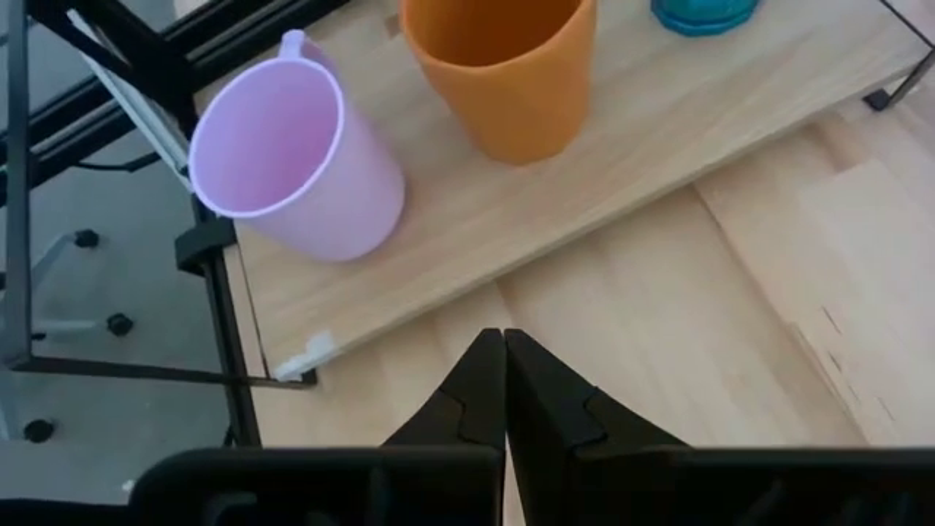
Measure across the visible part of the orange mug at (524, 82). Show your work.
Real size ≈ 7.8 cm
Opposite edges: (430, 82), (589, 82)
Apparent size = 589 - 430 = 159 px
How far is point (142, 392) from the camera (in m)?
1.39
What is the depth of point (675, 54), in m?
0.28
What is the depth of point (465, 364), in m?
0.09
